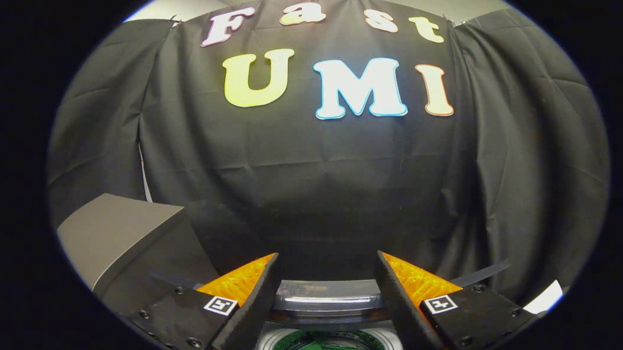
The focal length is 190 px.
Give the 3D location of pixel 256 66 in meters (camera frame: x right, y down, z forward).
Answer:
(-0.252, -0.544, 0.697)

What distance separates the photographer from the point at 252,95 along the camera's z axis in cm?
71.3

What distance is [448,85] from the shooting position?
64.4 centimetres

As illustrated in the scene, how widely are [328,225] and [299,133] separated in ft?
1.468

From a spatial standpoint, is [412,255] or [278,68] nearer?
[278,68]

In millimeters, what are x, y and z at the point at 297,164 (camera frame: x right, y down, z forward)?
(-54, -47, 746)

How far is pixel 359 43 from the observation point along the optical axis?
0.653 meters

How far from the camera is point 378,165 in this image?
73.1 cm

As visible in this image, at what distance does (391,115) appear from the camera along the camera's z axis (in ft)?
2.283

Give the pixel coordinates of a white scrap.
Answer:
[545, 299]

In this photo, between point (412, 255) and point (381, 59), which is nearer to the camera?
point (381, 59)

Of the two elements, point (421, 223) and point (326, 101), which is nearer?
point (326, 101)

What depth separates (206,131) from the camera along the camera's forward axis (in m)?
0.718

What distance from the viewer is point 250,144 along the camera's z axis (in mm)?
740

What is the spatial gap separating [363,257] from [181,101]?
3.915 feet

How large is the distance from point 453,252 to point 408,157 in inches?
24.45

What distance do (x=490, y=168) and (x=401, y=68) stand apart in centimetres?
61.2

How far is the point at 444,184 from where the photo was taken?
2.449 feet
